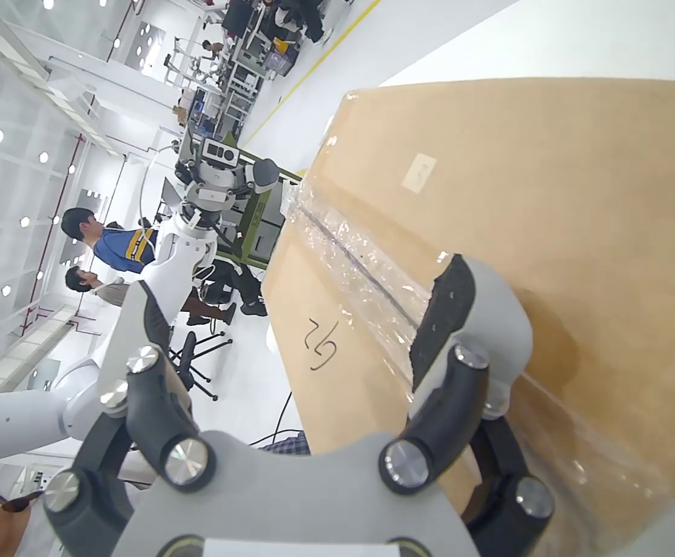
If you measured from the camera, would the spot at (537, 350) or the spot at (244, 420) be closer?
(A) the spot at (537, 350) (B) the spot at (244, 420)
A
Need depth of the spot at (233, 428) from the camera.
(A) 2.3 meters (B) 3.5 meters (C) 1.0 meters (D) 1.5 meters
A
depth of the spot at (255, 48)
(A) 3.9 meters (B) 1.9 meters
A
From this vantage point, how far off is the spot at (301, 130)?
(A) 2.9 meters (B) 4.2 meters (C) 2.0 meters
A
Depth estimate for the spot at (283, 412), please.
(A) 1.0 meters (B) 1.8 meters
B
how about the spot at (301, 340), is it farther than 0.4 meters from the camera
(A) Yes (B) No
B
